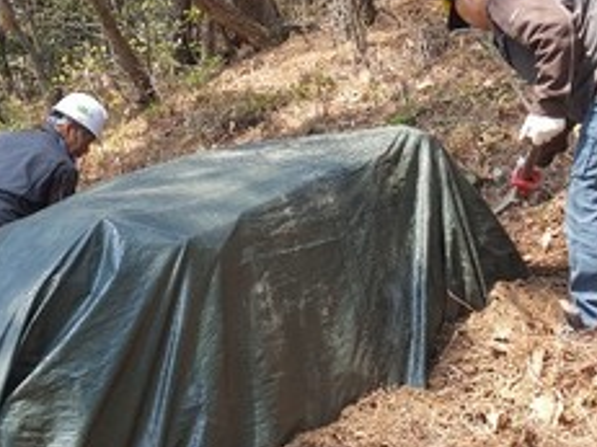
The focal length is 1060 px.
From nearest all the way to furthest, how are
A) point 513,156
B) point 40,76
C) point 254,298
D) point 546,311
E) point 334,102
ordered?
point 254,298 < point 546,311 < point 513,156 < point 334,102 < point 40,76

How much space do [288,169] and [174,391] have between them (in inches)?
39.0

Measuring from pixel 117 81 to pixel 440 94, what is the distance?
13.8 ft

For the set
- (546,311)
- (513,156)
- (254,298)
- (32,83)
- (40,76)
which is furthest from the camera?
(32,83)

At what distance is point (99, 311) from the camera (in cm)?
331

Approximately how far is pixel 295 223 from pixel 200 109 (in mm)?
4703

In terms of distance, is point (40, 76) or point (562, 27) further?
point (40, 76)

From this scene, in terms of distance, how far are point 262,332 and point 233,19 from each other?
19.2 ft

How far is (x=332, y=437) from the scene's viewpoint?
3632 mm

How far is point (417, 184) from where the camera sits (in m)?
4.10

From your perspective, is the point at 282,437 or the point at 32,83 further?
the point at 32,83

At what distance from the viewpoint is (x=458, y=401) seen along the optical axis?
3.84 meters

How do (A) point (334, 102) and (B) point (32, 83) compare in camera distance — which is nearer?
(A) point (334, 102)

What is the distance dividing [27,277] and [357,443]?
123 centimetres

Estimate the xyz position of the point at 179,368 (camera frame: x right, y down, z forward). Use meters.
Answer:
(-0.38, 0.46, 3.37)

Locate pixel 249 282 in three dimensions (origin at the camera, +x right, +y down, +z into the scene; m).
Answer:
(-0.17, 0.20, 3.55)

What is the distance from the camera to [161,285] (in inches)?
132

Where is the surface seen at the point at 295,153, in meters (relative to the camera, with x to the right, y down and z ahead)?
(-0.02, -0.27, 4.13)

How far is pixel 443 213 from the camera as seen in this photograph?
415 centimetres

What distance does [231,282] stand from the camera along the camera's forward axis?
3.51 metres

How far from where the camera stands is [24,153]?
15.2 feet

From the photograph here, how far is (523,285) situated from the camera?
4.40m

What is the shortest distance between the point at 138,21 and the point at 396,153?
8100 millimetres
